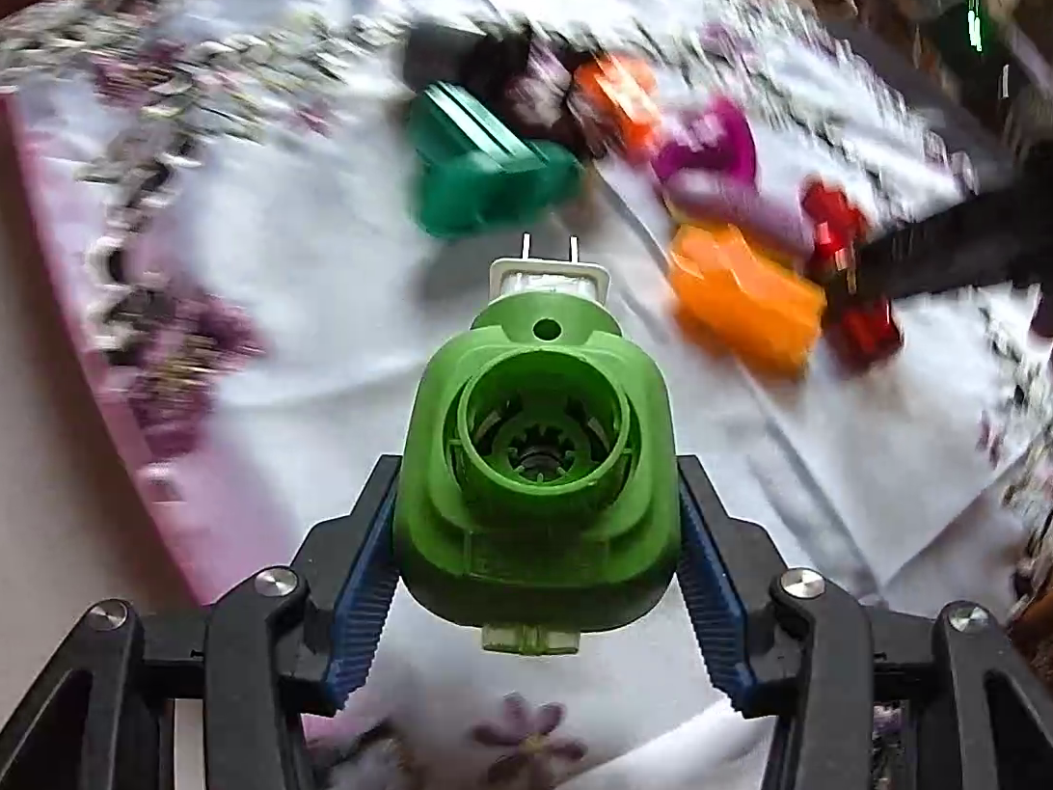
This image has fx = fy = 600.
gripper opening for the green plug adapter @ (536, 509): 4.8 cm.
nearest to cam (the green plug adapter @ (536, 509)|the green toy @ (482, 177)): The green plug adapter.
